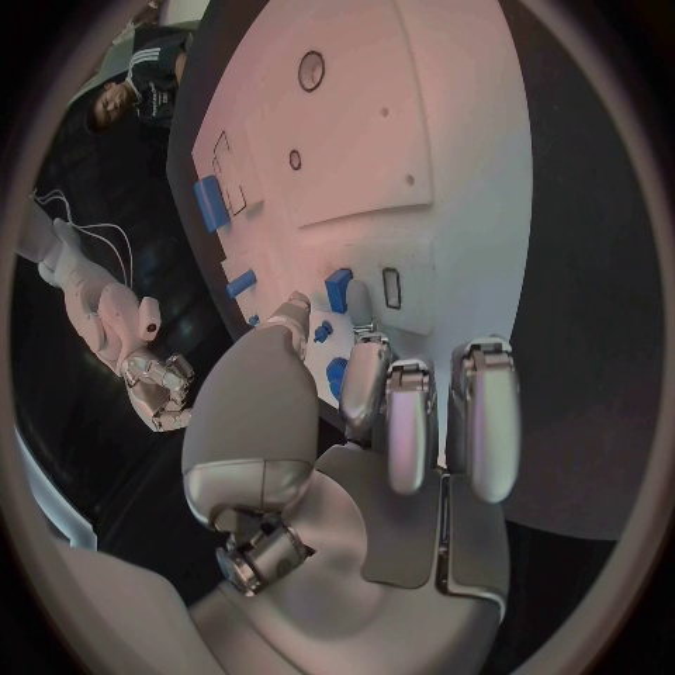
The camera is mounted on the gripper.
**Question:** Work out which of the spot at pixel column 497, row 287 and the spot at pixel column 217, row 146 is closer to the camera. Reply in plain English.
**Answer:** That would be the spot at pixel column 497, row 287.

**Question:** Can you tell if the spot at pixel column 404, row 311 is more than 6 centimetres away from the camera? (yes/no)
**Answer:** Yes.

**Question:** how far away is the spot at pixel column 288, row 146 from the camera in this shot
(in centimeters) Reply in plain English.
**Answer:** About 11.0 centimetres.

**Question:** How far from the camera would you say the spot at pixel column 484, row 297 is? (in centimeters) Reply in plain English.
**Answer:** The depth is 9.1 centimetres.

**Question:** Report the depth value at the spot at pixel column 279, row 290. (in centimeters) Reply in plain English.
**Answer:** The depth is 22.8 centimetres.

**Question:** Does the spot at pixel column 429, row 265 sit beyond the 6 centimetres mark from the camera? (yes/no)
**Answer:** Yes.

